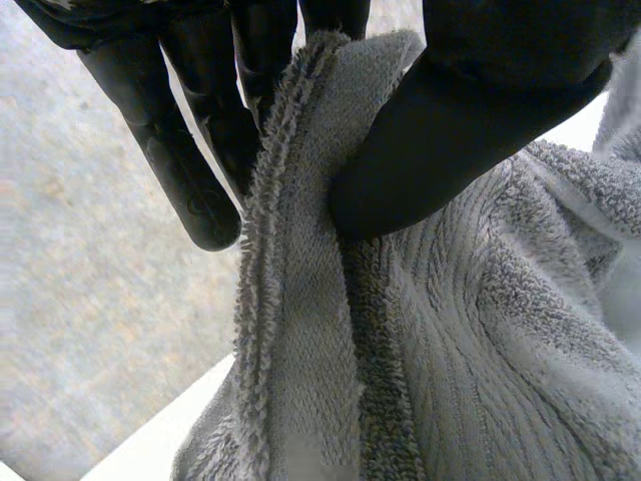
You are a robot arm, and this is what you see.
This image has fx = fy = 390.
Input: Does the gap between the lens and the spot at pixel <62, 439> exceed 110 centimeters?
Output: no
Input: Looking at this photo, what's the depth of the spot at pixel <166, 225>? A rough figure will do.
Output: approximately 69 centimeters
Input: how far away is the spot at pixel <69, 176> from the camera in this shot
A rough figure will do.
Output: approximately 63 centimeters
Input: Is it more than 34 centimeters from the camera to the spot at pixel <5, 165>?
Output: yes
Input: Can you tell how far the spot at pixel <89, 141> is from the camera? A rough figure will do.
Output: approximately 63 centimeters
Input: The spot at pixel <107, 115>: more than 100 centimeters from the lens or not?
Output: no
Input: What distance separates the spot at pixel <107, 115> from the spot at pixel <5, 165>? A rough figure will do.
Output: approximately 17 centimeters
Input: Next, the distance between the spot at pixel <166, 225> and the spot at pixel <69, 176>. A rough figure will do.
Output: approximately 17 centimeters
